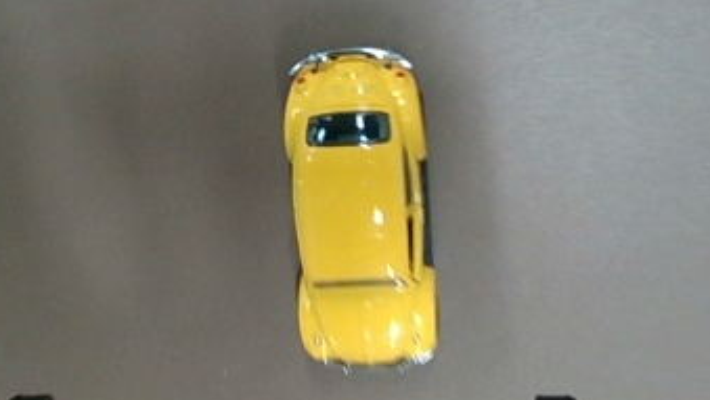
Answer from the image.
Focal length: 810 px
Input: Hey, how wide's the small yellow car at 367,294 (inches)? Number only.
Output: 1.6
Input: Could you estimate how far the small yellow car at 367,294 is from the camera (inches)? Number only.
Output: 10.1
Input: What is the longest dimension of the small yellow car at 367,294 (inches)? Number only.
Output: 4.1
